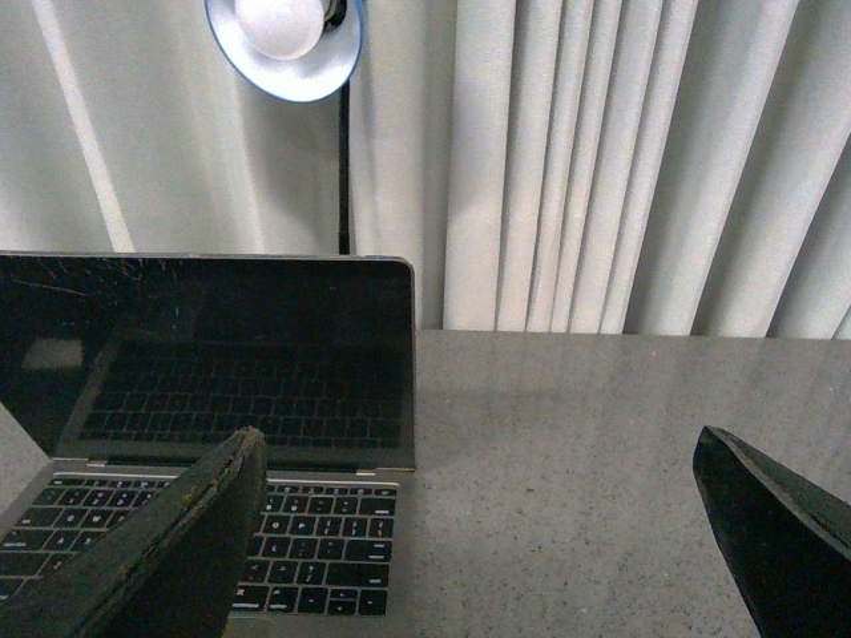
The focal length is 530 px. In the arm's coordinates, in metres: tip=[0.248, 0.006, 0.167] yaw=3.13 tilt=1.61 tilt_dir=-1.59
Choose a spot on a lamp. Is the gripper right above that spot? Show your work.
Lamp: pixel (281, 40)
Spot straight below the gripper: below the image
Error right in the image ≈ -0.107 m
Error up in the image ≈ 0.329 m
Image right, in the arm's axes = (cos(yaw), sin(yaw)) = (cos(3.13), sin(3.13)) = (-1.000, 0.012)
Image up, in the arm's axes = (-sin(yaw), cos(yaw)) = (-0.012, -1.000)
Move = error right × image right + error up × image up = -0.107 × (-1.000, 0.012) + 0.329 × (-0.012, -1.000) = (0.103, -0.330) m
Goal = tip + move = (0.248, 0.006) + (0.103, -0.330) = (0.351, -0.324) m
Distance to move = √(0.103² + (-0.330)²) = 0.346 m
Lined up (within 0.02 m)? 0.346 ≥ 0.02, so no
